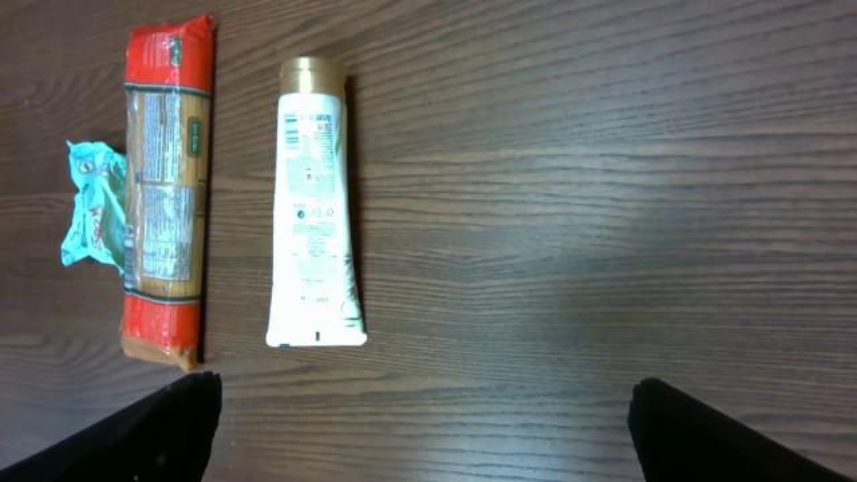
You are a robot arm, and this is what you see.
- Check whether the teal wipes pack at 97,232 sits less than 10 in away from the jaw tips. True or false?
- False
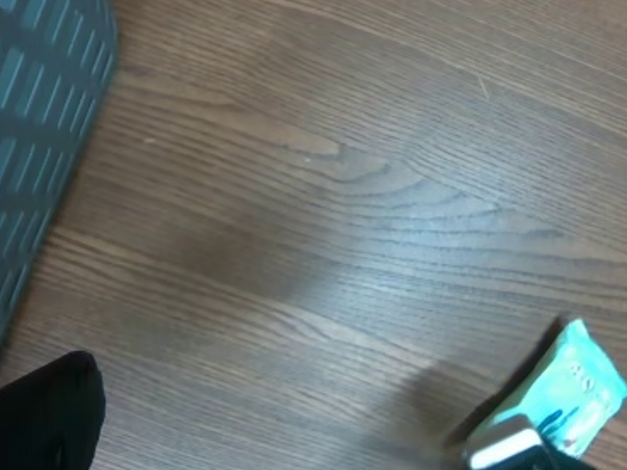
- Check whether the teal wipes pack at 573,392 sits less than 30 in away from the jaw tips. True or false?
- True
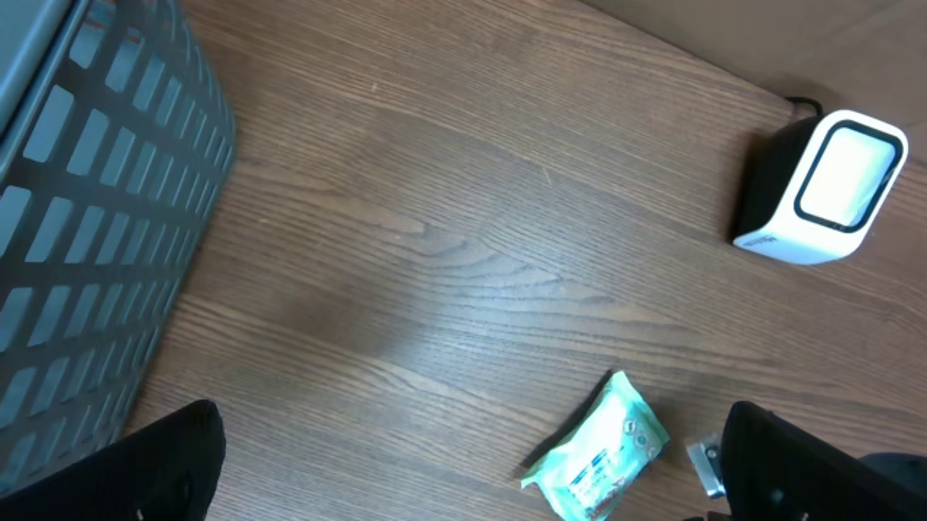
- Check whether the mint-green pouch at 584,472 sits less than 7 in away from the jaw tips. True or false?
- False
